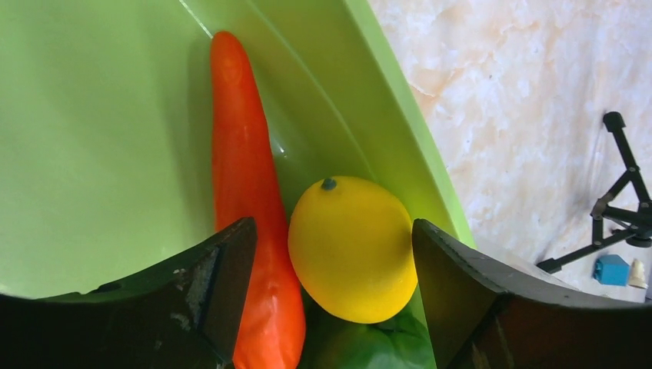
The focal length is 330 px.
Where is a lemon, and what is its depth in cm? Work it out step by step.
Location: (349, 238)
Edge pixels: (344, 176), (358, 322)
Size in the image = √((358 - 344)² + (322 - 176)²) = 147 px
Real size ≈ 6.7 cm
Depth = focal length · real size / size in the image = 330 · 6.7 / 147 = 15.0 cm
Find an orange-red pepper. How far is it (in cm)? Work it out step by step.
Location: (245, 181)
Edge pixels: (215, 205), (279, 197)
Size in the image = √((279 - 215)² + (205 - 197)²) = 64 px
Real size ≈ 3.0 cm
Depth = focal length · real size / size in the image = 330 · 3.0 / 64 = 15.5 cm
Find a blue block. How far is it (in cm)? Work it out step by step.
Location: (610, 272)
Edge pixels: (610, 285), (612, 254)
Size in the image = √((612 - 610)² + (285 - 254)²) = 31 px
Real size ≈ 4.2 cm
Depth = focal length · real size / size in the image = 330 · 4.2 / 31 = 44.7 cm
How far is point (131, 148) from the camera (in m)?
0.149
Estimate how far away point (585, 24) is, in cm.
32.1
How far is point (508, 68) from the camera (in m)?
0.276
